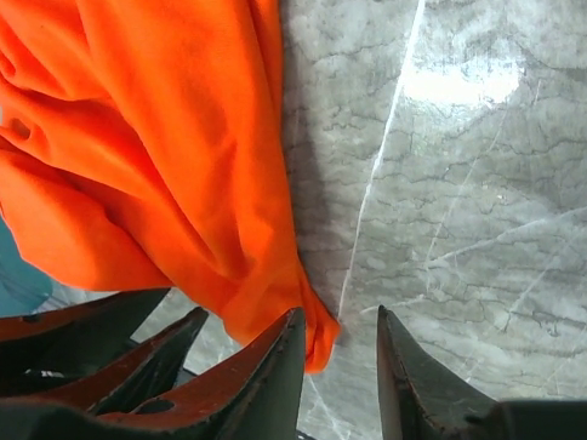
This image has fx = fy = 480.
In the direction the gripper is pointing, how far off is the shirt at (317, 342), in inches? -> 2.0 inches.
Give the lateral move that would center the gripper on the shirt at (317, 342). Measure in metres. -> Left: 0.016 metres.
